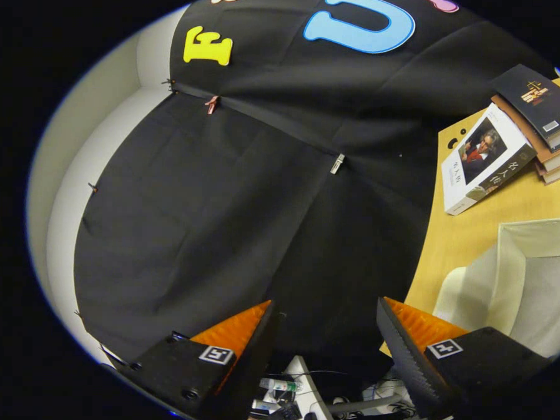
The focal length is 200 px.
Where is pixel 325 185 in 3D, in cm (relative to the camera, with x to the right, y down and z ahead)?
(18.6, -11.8, 83.2)

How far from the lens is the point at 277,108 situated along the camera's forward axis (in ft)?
2.630

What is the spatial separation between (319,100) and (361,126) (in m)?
0.206

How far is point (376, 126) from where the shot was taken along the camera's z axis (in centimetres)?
65.8

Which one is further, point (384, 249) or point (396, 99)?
point (384, 249)

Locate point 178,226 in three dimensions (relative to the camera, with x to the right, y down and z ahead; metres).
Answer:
(-0.407, 0.069, 0.744)

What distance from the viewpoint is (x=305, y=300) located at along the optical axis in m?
0.710

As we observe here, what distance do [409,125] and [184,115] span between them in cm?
102.4

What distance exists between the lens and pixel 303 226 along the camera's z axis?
0.784 metres

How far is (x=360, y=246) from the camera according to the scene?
778mm

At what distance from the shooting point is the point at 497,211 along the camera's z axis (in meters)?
0.226

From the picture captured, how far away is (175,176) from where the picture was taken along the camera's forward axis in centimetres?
79.0

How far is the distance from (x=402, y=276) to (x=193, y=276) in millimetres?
880

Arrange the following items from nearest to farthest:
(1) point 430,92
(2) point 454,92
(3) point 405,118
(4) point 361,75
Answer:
1. (2) point 454,92
2. (1) point 430,92
3. (4) point 361,75
4. (3) point 405,118

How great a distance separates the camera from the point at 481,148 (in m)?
0.243

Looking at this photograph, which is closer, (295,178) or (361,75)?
(361,75)

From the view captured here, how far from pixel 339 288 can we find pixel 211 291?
1.638 feet

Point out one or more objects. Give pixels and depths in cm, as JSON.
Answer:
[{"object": "black cloth wall", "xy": [222, 205], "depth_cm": 77.8}, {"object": "wooden table", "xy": [471, 230], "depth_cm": 28.9}]
